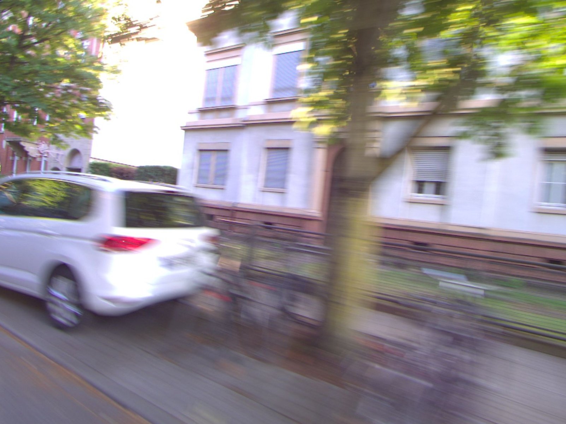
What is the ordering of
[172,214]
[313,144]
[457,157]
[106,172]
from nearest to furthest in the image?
1. [172,214]
2. [457,157]
3. [313,144]
4. [106,172]

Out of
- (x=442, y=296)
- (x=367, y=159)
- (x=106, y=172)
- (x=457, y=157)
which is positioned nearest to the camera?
(x=367, y=159)

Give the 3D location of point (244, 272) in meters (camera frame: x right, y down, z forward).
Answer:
(-0.76, 1.18, 7.04)

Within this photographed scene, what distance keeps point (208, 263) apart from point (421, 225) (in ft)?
25.7

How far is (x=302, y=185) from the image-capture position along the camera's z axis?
43.1 ft

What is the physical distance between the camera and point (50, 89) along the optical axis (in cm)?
1091

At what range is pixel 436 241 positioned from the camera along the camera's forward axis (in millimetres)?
10159

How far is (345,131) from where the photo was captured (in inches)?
132

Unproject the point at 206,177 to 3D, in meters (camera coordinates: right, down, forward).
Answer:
(-3.57, -1.54, 16.66)

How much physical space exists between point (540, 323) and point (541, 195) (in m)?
5.87

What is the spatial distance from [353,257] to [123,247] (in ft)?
7.68

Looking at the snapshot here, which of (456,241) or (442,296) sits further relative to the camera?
(456,241)

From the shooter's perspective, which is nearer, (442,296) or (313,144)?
(442,296)

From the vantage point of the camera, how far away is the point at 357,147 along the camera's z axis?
11.0 feet

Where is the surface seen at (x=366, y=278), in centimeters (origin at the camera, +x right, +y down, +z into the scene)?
(88, 66, 357)

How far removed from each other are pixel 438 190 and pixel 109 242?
9.91 m

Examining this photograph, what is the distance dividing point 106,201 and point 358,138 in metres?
2.70

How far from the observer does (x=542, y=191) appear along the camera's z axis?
9.30m

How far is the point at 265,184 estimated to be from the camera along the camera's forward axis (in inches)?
560

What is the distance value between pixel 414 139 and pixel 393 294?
3578 mm

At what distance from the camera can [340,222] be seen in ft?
11.6

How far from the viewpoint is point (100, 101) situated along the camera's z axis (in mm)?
11017

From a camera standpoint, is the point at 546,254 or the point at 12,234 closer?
the point at 12,234
